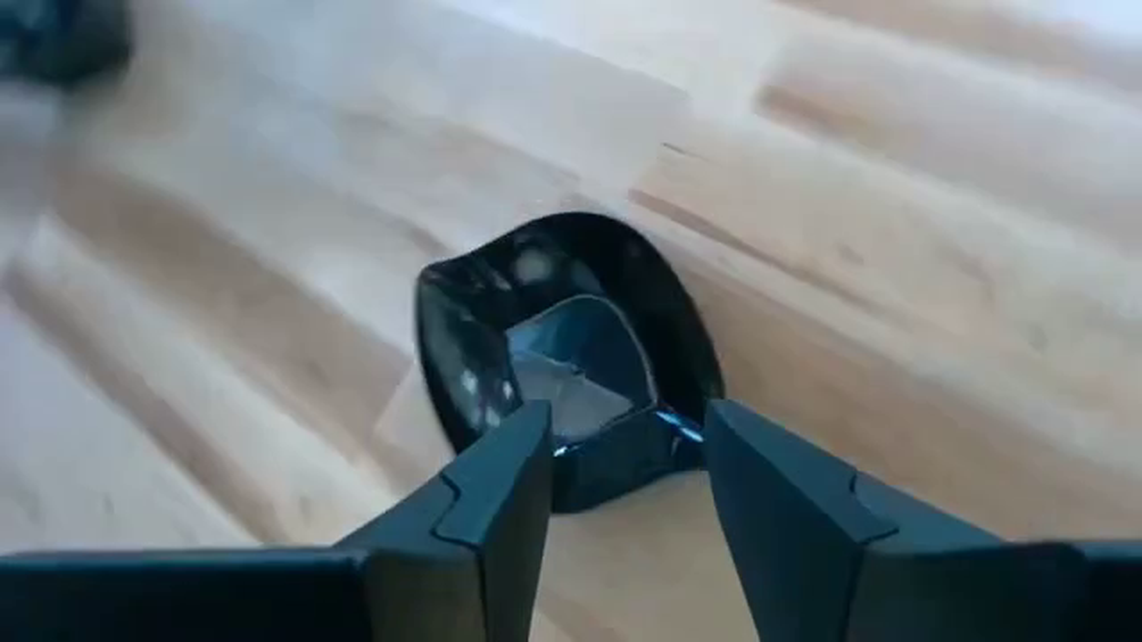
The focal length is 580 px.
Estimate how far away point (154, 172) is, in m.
0.276
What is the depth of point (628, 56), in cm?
22.3
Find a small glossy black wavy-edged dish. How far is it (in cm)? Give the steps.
Position in the image: (561, 321)
Edges: (517, 228), (617, 494)
Span in the image = sqrt((617 - 517)^2 + (494 - 228)^2) = 284 px
Physical span: about 8.7 cm
Distance = focal length * physical span / span in the image = 580 * 8.7 / 284 = 17.8 cm
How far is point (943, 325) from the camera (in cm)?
17.3
